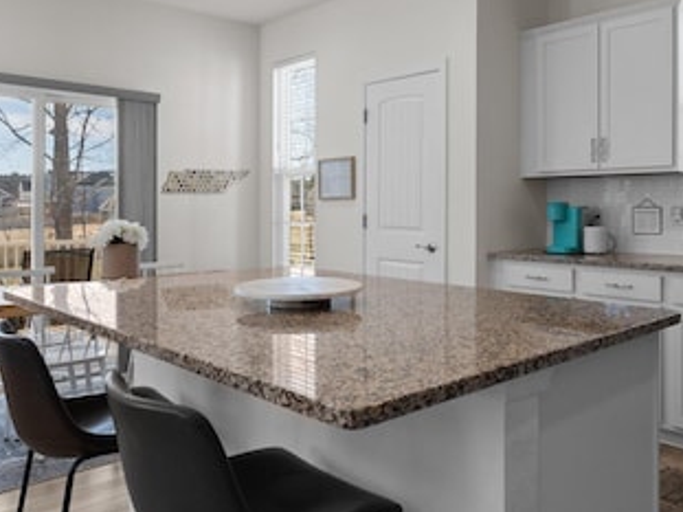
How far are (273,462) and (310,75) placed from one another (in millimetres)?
4126

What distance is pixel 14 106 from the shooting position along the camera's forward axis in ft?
15.4

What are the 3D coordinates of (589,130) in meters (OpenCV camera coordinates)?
(1.45, -0.73, 3.74)

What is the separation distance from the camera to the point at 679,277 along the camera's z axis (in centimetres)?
312

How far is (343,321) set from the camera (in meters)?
1.70

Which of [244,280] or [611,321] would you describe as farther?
[244,280]

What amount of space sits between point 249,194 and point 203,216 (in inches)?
18.0

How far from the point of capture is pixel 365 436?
1562mm

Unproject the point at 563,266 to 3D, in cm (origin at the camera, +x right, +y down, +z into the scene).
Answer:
(121, 6, 357)

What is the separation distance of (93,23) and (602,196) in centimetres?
372

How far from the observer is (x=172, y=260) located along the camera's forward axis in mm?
5363

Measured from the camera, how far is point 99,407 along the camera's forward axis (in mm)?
2156

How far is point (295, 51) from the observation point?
208 inches

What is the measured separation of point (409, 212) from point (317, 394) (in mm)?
3382

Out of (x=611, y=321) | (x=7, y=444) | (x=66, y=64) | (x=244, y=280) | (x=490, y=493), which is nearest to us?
(x=490, y=493)

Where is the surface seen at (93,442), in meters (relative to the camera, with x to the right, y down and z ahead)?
(-0.62, 0.47, 1.82)

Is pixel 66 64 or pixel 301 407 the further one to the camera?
pixel 66 64

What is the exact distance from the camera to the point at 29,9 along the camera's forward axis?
4602mm

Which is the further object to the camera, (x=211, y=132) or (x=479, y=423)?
(x=211, y=132)

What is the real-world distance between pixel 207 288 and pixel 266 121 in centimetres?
356

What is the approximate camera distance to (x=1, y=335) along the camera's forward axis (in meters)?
1.83

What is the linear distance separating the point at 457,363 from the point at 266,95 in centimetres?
479

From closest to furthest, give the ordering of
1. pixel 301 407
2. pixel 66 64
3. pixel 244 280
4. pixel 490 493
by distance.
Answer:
1. pixel 301 407
2. pixel 490 493
3. pixel 244 280
4. pixel 66 64
